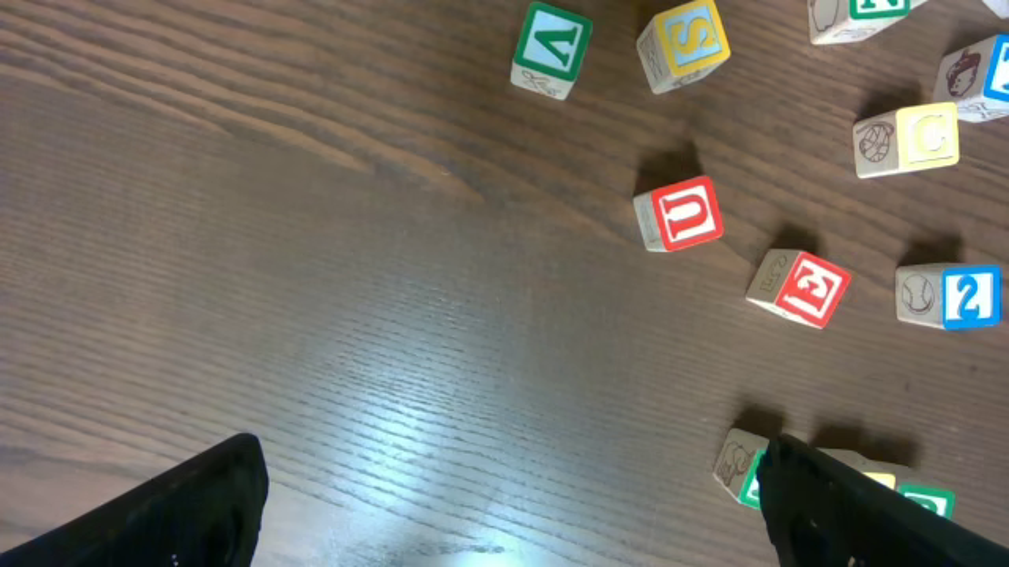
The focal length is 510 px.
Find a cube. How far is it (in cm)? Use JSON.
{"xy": [555, 37], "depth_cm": 23.2}
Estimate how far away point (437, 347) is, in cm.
27.3
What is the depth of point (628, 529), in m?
0.285
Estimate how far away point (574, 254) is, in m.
0.271
